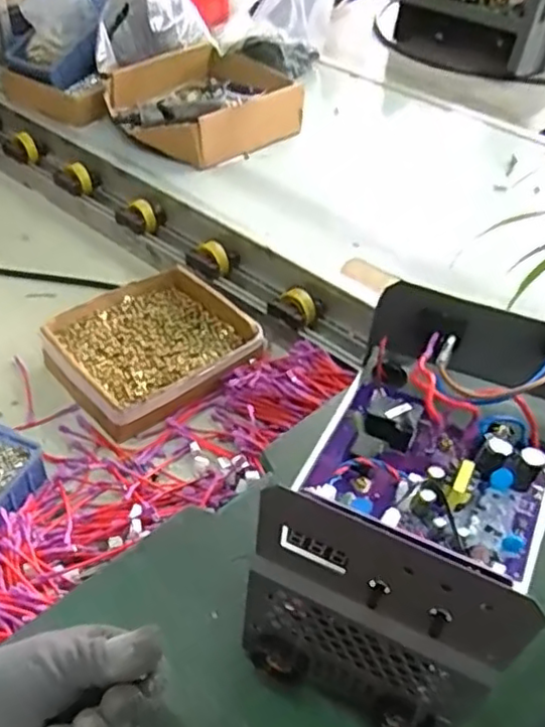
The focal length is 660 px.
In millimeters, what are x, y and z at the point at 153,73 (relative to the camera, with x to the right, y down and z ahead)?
(-195, -442, 1142)

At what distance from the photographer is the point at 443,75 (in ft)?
4.41

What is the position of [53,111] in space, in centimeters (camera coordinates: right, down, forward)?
(-35.5, -38.9, 112.8)

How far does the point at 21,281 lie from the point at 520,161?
0.73 m

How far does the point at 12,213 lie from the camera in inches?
41.28

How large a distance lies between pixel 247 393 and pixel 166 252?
11.78 inches

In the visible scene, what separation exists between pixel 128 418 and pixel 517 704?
46.2 centimetres

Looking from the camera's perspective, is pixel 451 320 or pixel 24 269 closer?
pixel 451 320

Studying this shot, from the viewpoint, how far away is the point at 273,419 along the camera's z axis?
73.2 centimetres

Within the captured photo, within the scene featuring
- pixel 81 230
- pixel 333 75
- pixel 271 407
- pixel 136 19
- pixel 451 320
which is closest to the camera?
pixel 451 320

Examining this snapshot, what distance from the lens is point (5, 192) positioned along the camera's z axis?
1110 mm

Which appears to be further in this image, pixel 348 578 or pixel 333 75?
pixel 333 75

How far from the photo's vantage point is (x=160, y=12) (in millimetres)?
1134

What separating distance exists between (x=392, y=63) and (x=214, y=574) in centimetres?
115.4

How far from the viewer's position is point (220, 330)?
32.92 inches

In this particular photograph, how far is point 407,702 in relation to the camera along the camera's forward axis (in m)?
0.39

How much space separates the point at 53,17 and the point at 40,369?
0.64 m

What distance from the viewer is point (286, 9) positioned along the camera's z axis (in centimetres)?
128.6

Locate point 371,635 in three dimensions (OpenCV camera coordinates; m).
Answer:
(0.057, 0.158, 0.364)

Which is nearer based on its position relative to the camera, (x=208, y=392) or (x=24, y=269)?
(x=208, y=392)

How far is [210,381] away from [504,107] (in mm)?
782

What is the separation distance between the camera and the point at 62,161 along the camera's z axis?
3.649 ft

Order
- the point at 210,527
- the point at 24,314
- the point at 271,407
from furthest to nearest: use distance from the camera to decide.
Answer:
the point at 24,314, the point at 271,407, the point at 210,527
